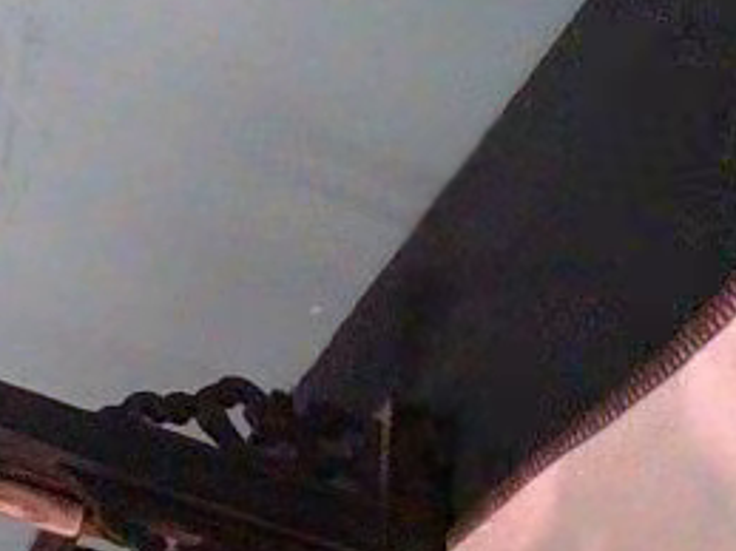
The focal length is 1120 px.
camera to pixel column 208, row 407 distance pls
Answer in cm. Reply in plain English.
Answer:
The z-distance from the camera to pixel column 208, row 407 is 30.0 centimetres.
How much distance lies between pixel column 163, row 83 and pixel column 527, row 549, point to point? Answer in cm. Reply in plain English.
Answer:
A string stretched from pixel column 163, row 83 to pixel column 527, row 549 would measure 21.7 centimetres.
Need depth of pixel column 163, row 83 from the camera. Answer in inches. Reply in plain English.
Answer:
The depth of pixel column 163, row 83 is 15.7 inches.
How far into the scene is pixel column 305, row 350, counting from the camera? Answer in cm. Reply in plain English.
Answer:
From the viewpoint of this photo, pixel column 305, row 350 is 50.5 centimetres away.
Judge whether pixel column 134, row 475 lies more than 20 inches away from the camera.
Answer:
No
